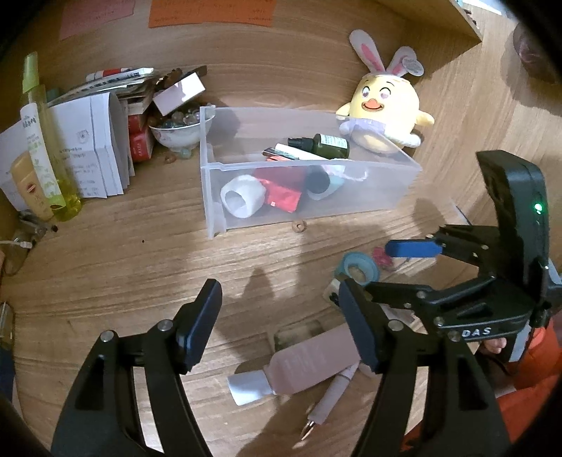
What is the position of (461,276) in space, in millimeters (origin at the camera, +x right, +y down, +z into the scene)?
(241, 65, 207)

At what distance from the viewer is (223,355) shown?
128 mm

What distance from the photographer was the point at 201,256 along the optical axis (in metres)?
0.183

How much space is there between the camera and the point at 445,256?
228 millimetres

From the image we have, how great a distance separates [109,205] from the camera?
8.01 inches

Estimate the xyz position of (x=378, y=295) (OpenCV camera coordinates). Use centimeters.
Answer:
(7.7, 5.3, 15.1)

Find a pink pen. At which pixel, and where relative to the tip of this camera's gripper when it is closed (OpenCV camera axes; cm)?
(334, 397), offset (3.6, 7.8, -2.3)

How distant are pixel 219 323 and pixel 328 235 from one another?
14.0 centimetres

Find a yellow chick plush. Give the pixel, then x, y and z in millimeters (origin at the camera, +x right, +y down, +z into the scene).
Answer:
(386, 116), at (195, -204, 325)

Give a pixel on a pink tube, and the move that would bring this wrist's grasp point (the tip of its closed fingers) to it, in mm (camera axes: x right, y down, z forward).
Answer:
(309,362), offset (19, 52, -11)

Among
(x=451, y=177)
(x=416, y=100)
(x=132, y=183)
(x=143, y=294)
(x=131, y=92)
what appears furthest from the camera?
(x=451, y=177)

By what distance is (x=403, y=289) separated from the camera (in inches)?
5.31

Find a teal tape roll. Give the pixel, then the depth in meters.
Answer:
(359,265), 0.189 meters

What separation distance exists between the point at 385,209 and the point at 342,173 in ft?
0.398

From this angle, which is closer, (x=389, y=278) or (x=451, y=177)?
(x=389, y=278)

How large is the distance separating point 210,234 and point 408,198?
1.000 feet

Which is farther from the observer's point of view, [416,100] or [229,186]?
[416,100]

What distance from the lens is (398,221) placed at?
0.262m

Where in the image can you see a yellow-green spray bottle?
[38,140]

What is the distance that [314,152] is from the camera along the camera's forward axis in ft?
1.016

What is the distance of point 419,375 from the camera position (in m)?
0.124

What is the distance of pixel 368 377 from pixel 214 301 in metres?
0.129

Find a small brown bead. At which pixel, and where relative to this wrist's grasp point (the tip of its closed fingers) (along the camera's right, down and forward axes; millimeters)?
[300, 226], offset (20, -36, 95)
